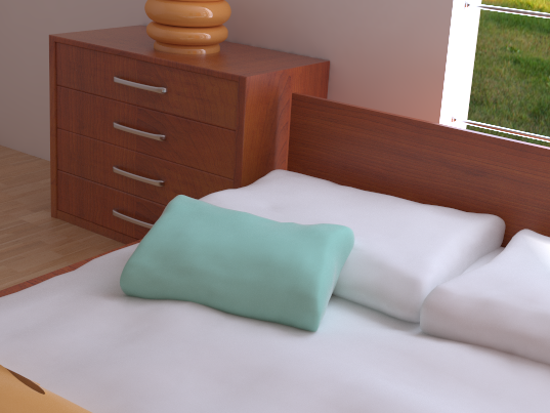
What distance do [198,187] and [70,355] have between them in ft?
3.61

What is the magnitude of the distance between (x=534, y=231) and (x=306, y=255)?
0.71 meters

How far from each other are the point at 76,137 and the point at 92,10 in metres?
0.65

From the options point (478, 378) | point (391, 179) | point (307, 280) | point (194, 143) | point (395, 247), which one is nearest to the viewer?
point (478, 378)

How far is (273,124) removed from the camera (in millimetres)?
2616

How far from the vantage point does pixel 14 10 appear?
362cm

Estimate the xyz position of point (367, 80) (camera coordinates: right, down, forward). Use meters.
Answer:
(0.28, -0.38, 2.71)

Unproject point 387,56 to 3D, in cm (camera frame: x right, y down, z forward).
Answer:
(33, -44, 265)

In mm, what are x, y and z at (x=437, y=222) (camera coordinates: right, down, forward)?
(383, 38, 2129)

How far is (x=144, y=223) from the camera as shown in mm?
2811

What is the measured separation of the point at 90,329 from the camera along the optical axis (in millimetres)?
1703

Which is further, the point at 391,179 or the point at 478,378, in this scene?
the point at 391,179

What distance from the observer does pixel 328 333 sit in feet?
5.73

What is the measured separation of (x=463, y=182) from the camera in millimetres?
2312

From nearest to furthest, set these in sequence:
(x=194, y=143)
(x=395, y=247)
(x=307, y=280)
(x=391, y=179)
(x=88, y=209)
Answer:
(x=307, y=280) < (x=395, y=247) < (x=391, y=179) < (x=194, y=143) < (x=88, y=209)

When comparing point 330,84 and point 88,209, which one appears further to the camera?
point 88,209

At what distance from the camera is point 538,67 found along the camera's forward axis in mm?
4400

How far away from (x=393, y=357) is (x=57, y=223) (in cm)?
170

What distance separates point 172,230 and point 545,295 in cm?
75

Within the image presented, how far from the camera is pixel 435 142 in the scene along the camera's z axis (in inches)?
91.9

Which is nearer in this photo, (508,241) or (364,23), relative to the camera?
(508,241)

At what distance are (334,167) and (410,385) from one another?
1048 millimetres

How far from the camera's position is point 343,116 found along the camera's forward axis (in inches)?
97.9
